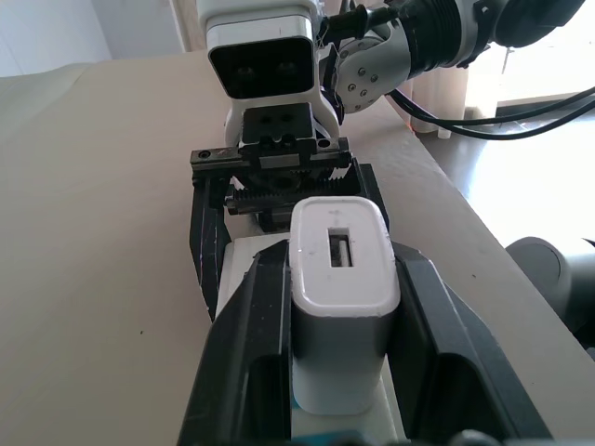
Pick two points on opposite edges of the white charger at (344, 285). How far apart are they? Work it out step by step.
Real span ≈ 5.6 cm
Endpoints: (342, 196), (349, 415)
Span in pixels = √((349 − 342)² + (415 − 196)²) = 219 px
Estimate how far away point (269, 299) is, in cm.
7.1
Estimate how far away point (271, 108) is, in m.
0.180
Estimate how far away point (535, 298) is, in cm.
17.2
